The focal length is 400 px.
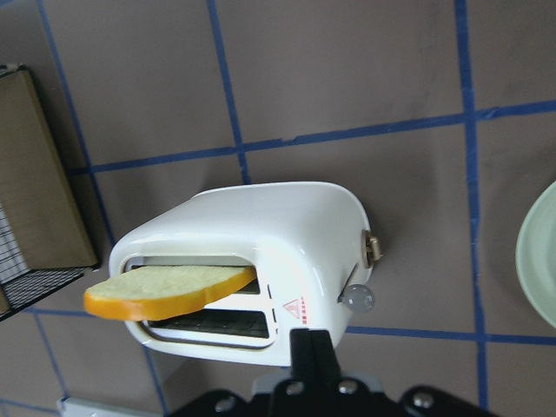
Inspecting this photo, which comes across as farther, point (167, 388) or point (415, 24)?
point (167, 388)

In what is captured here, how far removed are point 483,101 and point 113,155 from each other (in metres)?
0.452

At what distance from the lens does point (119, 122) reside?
52.5cm

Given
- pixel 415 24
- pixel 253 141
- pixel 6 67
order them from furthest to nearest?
pixel 6 67 → pixel 253 141 → pixel 415 24

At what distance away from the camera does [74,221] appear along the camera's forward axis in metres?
0.589

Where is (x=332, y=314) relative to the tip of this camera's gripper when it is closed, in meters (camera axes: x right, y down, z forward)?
(0.027, 0.025, 0.152)

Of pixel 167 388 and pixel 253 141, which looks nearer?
pixel 253 141

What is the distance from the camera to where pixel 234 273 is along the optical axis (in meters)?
0.320

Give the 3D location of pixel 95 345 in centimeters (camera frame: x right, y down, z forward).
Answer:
(-32.3, 24.0, 68.8)

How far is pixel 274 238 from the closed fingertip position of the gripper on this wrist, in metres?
0.156

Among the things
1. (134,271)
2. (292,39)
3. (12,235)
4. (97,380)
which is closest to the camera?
(134,271)

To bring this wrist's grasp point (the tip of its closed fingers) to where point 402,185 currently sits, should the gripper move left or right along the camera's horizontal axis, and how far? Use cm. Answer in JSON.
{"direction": "right", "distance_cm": 11.4}

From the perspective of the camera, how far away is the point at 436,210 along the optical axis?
41.5cm

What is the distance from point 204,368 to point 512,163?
0.499 m

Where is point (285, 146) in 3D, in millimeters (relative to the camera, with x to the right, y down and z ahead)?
(2, -67, 453)

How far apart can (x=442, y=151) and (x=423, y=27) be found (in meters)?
0.117

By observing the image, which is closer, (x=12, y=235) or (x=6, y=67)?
(x=6, y=67)

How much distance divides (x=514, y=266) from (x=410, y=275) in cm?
10.3

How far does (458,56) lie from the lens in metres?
0.366

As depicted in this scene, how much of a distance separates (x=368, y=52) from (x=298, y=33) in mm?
75

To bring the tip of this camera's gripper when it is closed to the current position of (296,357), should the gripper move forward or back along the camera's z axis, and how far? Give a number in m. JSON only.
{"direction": "back", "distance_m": 0.025}

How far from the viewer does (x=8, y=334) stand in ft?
2.555

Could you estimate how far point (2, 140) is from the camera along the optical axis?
58.8 centimetres

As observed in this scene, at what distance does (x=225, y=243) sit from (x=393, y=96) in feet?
0.723

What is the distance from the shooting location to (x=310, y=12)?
1.312 ft

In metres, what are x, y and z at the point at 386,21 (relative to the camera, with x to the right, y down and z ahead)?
(0.097, -0.174, 0.378)

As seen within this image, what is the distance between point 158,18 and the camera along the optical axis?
459 mm
